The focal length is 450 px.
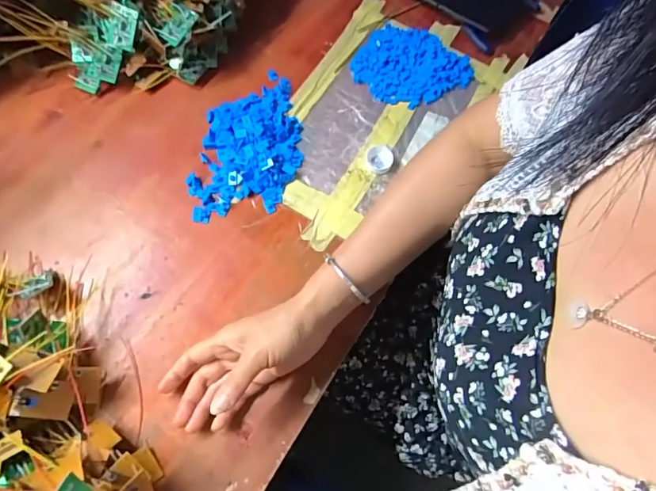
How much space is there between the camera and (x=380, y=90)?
0.575 metres

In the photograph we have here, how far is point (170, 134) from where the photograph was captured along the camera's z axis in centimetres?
53.6

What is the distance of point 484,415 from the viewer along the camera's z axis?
0.280 meters

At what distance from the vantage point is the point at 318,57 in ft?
1.953

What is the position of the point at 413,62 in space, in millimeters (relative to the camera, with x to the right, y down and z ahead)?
(112, -240, 591)

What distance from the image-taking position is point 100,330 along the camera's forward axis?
449 mm

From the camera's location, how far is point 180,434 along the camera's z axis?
1.358 ft

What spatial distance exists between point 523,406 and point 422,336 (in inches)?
10.46

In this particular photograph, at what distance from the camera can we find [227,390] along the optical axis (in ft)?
1.222

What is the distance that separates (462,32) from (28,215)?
59.7 centimetres

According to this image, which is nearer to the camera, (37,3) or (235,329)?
(235,329)

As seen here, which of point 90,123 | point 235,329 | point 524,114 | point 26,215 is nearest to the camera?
point 524,114

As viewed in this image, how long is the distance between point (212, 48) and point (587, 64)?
1.454ft

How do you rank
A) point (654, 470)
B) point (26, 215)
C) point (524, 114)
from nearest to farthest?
point (654, 470) → point (524, 114) → point (26, 215)

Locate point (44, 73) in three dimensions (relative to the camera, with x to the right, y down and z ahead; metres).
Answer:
(-0.355, -0.216, 0.565)

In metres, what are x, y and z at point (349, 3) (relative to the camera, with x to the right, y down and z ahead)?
(0.030, -0.345, 0.643)

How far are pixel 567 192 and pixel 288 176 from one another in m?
0.318

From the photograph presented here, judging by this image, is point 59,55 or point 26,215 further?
point 59,55

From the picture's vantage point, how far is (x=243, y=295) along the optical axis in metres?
0.461

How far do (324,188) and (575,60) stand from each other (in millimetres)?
275

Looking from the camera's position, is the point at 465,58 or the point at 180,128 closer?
the point at 180,128

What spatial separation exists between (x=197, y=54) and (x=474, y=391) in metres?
0.508

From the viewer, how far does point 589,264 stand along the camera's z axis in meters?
0.246
